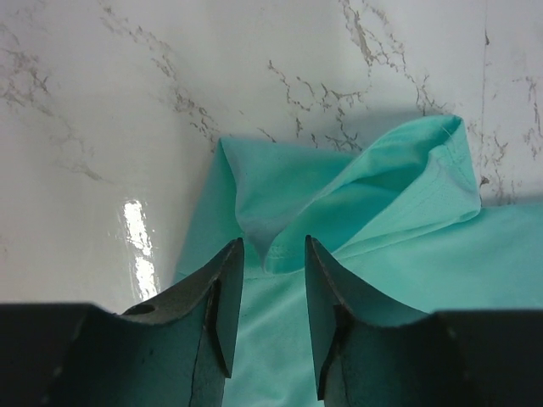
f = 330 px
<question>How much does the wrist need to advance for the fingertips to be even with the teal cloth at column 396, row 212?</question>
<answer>around 0.9 inches</answer>
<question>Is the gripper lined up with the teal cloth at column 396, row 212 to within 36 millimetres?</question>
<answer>no</answer>
